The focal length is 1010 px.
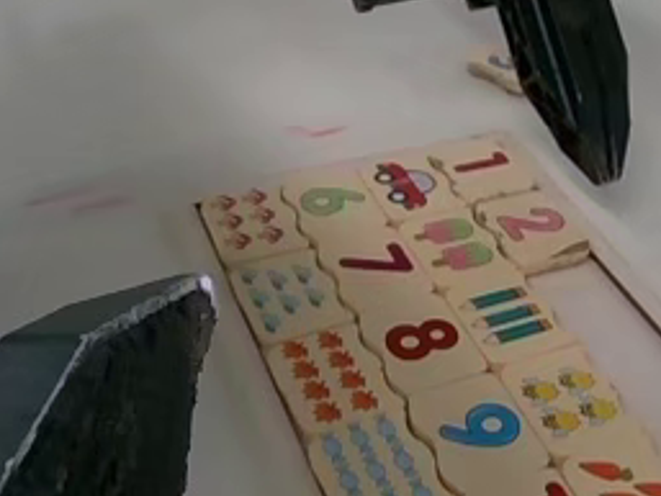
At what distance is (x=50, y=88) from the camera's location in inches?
16.30

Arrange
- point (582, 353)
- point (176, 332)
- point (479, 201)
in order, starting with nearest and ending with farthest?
point (176, 332), point (582, 353), point (479, 201)

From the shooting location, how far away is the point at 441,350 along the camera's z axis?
285mm

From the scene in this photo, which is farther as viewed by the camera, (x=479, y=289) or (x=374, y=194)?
(x=374, y=194)

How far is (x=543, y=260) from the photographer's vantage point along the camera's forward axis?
0.32 meters

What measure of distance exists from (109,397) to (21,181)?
0.979ft

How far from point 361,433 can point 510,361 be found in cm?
4.9

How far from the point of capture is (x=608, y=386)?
27.3 cm

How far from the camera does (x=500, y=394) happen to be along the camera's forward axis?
0.27 m

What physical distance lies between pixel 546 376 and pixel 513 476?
0.04 metres

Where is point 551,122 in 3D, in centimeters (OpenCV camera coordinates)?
(7.7, -4.4, 34.5)

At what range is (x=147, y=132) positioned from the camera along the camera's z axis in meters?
0.39

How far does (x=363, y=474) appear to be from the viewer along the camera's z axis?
25.1 cm

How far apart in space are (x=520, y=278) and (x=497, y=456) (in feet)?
0.24

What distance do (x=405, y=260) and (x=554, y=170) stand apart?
80 mm

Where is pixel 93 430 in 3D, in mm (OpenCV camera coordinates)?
(-17, 13, 77)

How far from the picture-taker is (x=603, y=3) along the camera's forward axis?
1.083 ft

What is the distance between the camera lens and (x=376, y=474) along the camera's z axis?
0.25 meters

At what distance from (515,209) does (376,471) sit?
0.396ft

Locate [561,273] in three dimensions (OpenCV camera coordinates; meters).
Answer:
(0.073, 0.008, 0.313)

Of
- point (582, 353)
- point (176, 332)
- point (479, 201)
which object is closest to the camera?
point (176, 332)

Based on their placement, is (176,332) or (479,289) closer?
(176,332)
